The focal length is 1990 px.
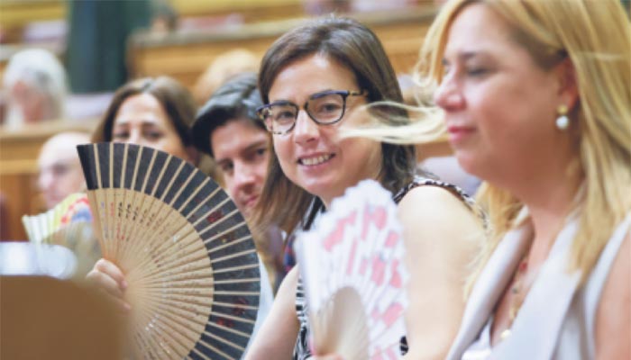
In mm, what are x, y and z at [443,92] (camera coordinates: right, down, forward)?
(141, -96, 2179)

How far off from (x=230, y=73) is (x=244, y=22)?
20.8ft

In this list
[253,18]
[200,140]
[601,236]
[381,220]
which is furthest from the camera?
[253,18]

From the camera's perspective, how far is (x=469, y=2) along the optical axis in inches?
86.6

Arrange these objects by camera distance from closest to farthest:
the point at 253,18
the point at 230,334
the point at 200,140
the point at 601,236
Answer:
the point at 601,236
the point at 230,334
the point at 200,140
the point at 253,18

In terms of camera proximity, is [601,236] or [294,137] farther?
[294,137]

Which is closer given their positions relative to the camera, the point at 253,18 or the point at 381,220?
the point at 381,220

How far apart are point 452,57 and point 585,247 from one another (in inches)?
11.2

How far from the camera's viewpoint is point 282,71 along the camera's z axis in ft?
10.4

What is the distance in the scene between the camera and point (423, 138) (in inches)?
95.1

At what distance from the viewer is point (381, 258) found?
7.78ft

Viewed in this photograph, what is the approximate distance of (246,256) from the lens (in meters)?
3.10

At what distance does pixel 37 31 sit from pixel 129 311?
385 inches

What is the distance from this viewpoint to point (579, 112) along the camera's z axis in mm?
2130

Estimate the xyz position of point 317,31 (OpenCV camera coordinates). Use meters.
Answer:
(0.00, -0.24, 3.19)

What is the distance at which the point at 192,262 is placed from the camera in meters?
3.09

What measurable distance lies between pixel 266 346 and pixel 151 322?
30cm

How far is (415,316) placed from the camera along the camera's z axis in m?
2.57

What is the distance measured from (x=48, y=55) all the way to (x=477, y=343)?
6379mm

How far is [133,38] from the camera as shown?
968 centimetres

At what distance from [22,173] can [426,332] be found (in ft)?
17.5

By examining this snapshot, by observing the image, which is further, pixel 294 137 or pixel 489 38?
pixel 294 137

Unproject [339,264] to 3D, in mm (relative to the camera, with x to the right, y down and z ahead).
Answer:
(28, 100, 2364)
